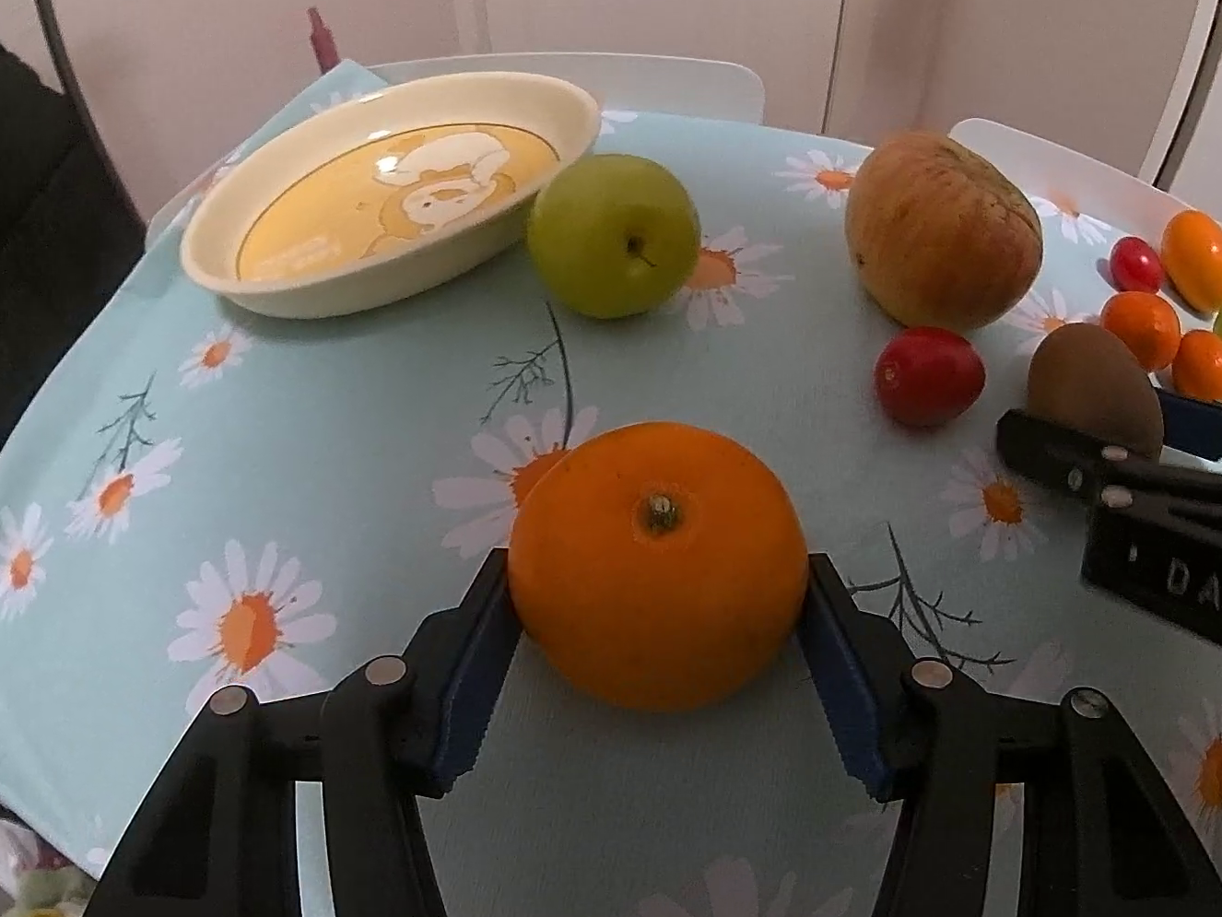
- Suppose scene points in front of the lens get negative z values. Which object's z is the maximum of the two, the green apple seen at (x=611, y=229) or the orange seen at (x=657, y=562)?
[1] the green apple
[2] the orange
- [2]
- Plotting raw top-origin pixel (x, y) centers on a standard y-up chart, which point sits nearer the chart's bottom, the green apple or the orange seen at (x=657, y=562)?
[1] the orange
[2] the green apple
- [2]
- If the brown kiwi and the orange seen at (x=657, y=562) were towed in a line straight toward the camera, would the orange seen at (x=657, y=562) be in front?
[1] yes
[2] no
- [1]
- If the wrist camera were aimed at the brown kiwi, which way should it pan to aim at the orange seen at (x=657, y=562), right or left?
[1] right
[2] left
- [2]
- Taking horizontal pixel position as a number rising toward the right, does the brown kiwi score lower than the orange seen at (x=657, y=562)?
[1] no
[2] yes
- [1]
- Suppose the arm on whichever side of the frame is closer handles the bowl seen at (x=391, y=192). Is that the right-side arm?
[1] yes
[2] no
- [2]
